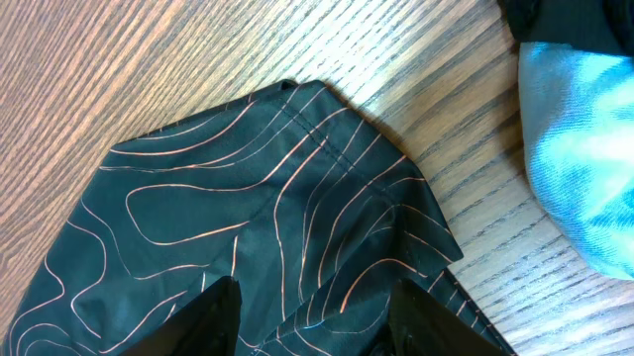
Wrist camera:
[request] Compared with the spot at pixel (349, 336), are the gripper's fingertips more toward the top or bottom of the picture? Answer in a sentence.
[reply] The gripper's fingertips are closer to the top edge than the spot at pixel (349, 336).
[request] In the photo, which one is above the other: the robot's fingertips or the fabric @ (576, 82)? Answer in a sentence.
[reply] The fabric @ (576, 82) appears above the robot's fingertips in the photo.
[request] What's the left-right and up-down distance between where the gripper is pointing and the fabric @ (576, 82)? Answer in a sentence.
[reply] Correction is 7.9cm right and 5.7cm up.
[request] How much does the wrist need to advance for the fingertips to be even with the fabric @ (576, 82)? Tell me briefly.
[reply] 2.8cm in the pointing direction.
